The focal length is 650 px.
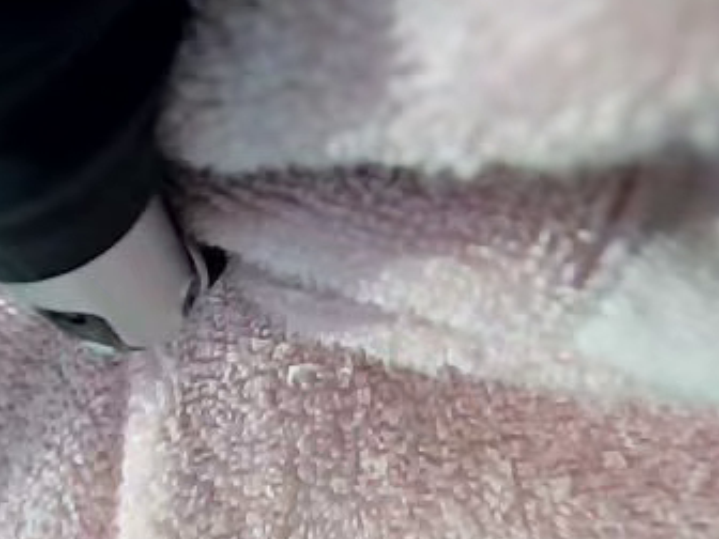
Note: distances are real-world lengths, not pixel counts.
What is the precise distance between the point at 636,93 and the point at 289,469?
0.068 metres

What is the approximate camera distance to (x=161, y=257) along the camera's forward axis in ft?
0.262

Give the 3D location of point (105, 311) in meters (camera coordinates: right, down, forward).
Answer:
(-0.032, 0.005, 0.079)

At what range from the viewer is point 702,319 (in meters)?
0.098

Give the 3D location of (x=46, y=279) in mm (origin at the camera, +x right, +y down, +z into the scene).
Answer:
(-40, 1, 78)

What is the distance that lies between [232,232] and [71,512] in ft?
0.167

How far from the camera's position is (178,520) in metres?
0.095

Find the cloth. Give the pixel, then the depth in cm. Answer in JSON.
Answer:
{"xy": [437, 522], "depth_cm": 9.9}

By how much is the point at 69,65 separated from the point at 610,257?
2.89 inches

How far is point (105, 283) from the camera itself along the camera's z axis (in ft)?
0.260

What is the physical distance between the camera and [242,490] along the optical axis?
0.097 m

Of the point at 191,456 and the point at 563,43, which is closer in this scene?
the point at 563,43

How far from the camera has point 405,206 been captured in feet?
0.288

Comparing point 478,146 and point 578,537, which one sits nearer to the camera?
point 478,146

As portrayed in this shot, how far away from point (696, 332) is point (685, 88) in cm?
4.1

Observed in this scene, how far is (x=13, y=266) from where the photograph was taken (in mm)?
76

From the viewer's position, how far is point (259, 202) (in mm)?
82
